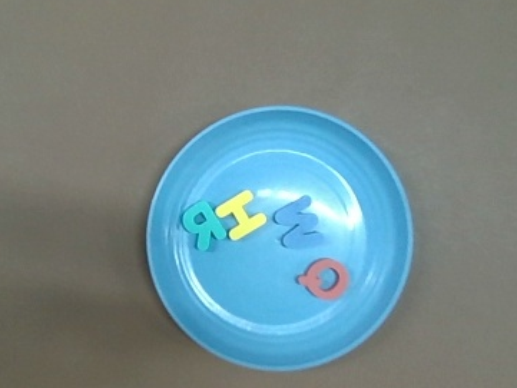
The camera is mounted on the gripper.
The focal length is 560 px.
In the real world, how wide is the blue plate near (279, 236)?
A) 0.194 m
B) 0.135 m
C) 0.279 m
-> A)
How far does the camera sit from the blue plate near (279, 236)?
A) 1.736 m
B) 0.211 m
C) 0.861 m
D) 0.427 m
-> D)
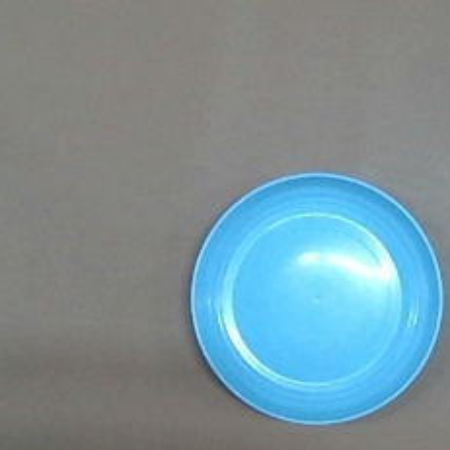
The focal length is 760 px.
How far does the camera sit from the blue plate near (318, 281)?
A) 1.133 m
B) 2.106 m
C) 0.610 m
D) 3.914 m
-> C)
